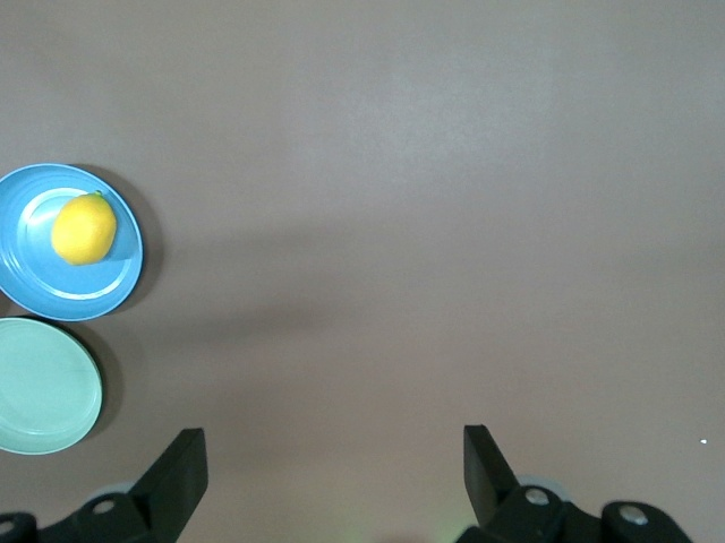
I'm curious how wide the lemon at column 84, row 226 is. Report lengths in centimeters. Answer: 8.1 cm
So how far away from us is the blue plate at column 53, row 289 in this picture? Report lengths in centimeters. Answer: Maybe 57.0 cm.
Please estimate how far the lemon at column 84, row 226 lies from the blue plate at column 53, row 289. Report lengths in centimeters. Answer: My estimate is 12.9 cm.
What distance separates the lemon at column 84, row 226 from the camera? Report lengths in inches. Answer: The lemon at column 84, row 226 sits about 19.9 in away.
